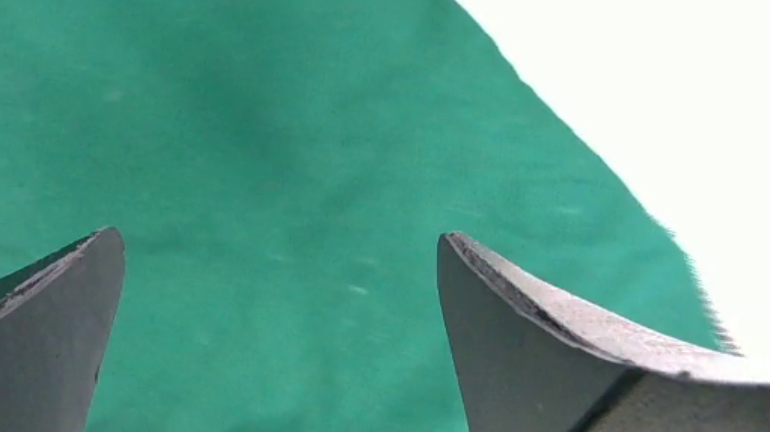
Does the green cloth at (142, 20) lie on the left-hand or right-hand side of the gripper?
left
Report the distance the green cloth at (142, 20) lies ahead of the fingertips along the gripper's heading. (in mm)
126mm
